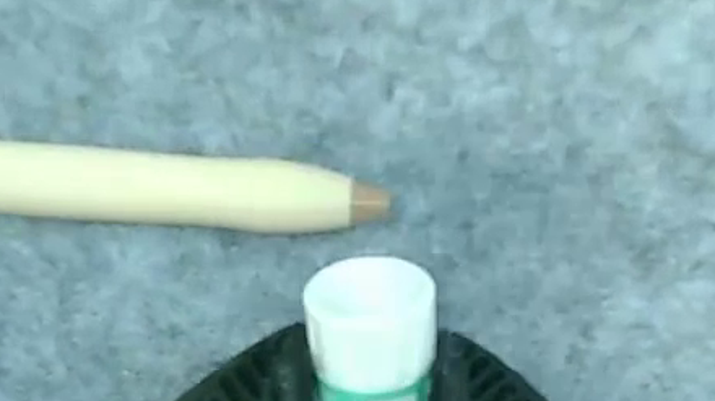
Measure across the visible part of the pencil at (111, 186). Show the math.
True span ≈ 1.1 cm
Edges: (110, 220), (114, 149)
Span in pixels = √((114 − 110)² + (220 − 149)²) = 71 px
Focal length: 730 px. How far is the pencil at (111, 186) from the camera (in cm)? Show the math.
Depth = focal length × true span ÷ span in pixels = 730 × 1.1 ÷ 71 = 11.3 cm
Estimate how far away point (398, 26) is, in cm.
10.3
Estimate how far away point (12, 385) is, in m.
0.136
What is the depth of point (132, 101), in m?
0.110
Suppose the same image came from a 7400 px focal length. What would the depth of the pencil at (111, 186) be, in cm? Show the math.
Depth = focal length × true span ÷ span in pixels = 7400 × 1.1 ÷ 71 = 114.6 cm
